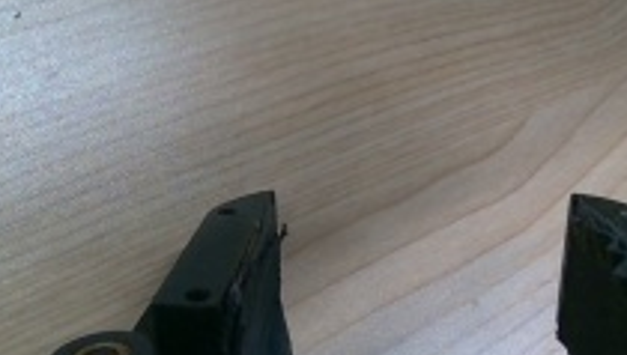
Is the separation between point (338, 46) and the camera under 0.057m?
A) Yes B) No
B
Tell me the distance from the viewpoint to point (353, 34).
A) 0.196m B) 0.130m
B
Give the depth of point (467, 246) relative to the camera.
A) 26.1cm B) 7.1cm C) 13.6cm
C
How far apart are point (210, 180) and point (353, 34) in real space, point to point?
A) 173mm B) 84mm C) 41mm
C
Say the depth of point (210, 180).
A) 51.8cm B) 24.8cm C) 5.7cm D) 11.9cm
D
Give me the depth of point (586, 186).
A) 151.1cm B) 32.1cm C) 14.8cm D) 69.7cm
C
